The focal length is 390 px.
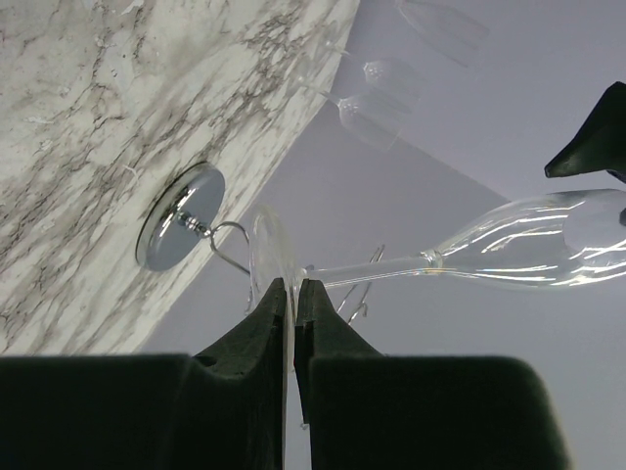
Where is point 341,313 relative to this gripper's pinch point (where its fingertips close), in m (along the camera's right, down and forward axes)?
(0.060, 0.134, 0.615)

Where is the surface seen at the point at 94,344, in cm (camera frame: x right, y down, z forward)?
(-26.4, 12.9, 45.8)

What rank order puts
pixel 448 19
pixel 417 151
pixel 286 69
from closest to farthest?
pixel 286 69, pixel 448 19, pixel 417 151

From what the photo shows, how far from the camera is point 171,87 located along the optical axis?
1.011ft

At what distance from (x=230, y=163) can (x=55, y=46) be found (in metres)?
0.343

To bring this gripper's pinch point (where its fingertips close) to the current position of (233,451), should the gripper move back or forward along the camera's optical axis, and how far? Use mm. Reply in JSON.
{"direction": "back", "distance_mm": 104}

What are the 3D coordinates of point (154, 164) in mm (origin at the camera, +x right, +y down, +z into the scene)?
(-147, -65, 350)

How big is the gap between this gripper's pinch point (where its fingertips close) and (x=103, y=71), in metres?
0.190

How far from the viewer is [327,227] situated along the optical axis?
828 mm

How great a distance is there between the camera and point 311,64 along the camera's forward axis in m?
0.621

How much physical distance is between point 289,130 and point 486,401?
74.4 cm

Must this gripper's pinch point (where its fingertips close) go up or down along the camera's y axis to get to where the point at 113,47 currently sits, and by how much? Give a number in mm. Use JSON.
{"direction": "up", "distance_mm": 132}

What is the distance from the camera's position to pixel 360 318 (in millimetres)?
767

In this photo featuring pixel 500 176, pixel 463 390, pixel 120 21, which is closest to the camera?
pixel 463 390

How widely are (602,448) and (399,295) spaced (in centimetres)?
49.0

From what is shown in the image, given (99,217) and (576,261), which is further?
(99,217)

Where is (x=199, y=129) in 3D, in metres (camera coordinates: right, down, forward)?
(-0.118, -0.109, 0.392)

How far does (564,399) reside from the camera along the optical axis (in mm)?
772

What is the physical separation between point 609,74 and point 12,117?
2.554 feet

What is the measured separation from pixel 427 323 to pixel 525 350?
0.715 ft

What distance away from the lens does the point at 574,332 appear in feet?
2.714

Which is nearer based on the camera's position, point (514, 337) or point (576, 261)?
point (576, 261)

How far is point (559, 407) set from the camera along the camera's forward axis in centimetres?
76.5

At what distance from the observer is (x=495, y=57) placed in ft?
2.213

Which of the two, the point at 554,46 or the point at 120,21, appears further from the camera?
the point at 554,46

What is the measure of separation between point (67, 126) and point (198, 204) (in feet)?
0.719

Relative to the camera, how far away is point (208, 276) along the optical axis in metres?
0.745
